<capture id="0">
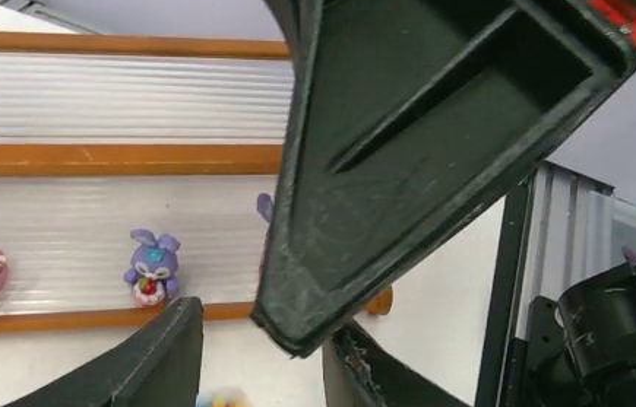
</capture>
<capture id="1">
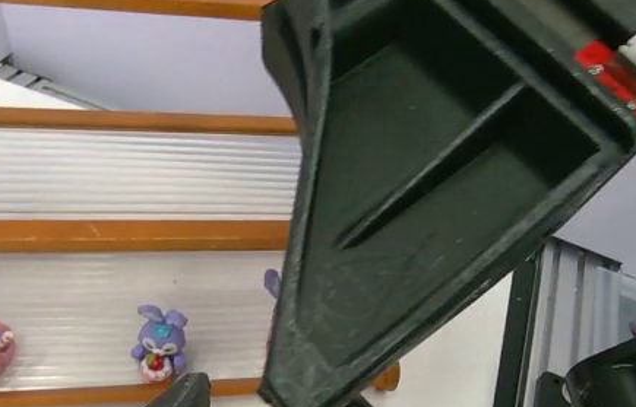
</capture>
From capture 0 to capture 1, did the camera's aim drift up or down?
up
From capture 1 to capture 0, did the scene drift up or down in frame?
up
